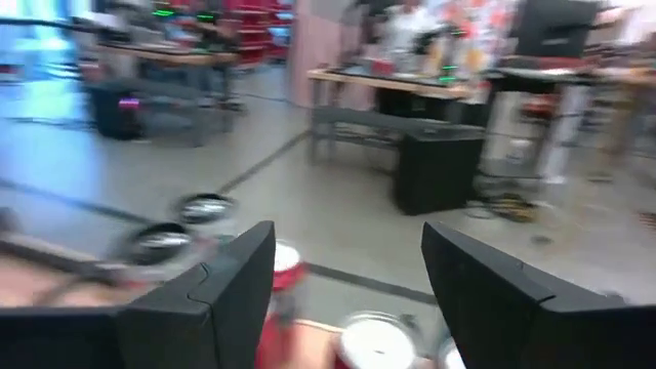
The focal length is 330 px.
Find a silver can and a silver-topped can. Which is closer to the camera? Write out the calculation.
Silver can: at (376, 346), depth: about 22.0 cm
Silver-topped can: at (206, 210), depth: about 30.0 cm
Compare the depths: 22.0 < 30.0
Closer: silver can
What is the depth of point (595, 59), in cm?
263.9
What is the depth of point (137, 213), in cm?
201.2
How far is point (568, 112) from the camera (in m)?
2.79
